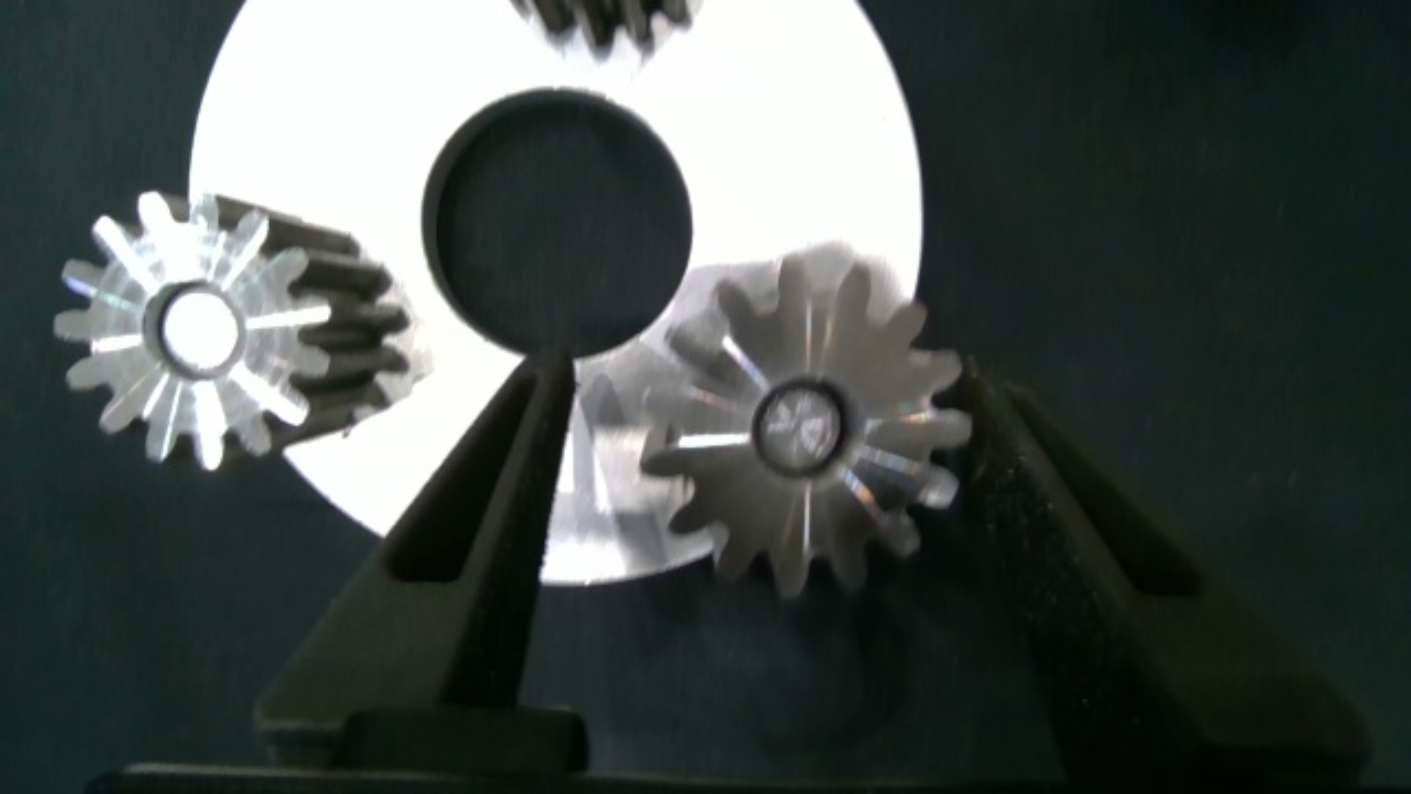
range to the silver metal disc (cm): 13.7
